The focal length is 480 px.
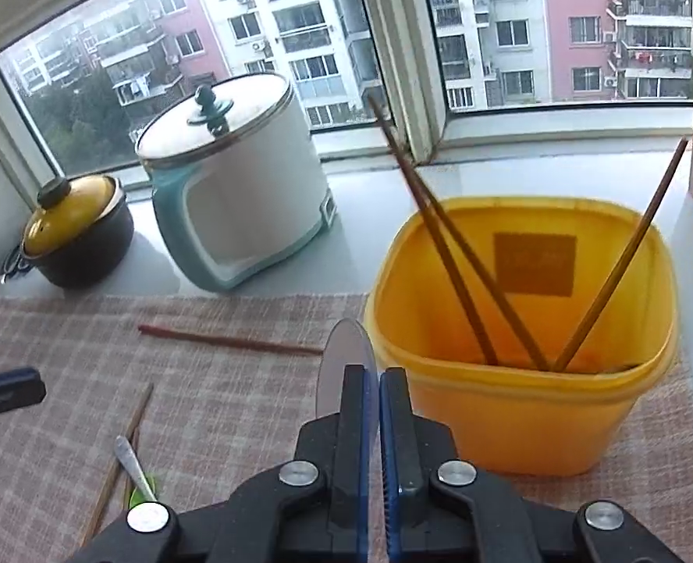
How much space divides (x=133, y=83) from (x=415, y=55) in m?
0.414

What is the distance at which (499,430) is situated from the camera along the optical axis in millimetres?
219

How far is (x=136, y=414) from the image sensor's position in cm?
39.3

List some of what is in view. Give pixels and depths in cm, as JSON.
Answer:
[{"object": "yellow bin", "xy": [526, 413], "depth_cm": 19.5}]

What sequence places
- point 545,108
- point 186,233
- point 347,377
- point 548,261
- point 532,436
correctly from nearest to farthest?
point 347,377
point 532,436
point 548,261
point 186,233
point 545,108

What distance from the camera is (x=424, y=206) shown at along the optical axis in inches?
9.93

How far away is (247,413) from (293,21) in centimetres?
43.7

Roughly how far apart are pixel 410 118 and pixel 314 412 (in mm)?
337

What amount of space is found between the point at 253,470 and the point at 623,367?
26.4 cm

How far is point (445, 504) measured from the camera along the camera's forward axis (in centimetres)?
7.6

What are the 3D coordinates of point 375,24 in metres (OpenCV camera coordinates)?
(0.029, -0.269, 0.453)

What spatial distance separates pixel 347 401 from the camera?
10.5 centimetres

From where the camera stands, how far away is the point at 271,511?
7.1 cm

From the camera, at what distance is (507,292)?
0.293 meters

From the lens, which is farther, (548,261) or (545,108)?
(545,108)

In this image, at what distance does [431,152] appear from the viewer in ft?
1.791

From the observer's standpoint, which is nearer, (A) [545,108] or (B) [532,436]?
(B) [532,436]

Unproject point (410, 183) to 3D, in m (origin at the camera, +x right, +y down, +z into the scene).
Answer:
(0.034, -0.051, 0.247)
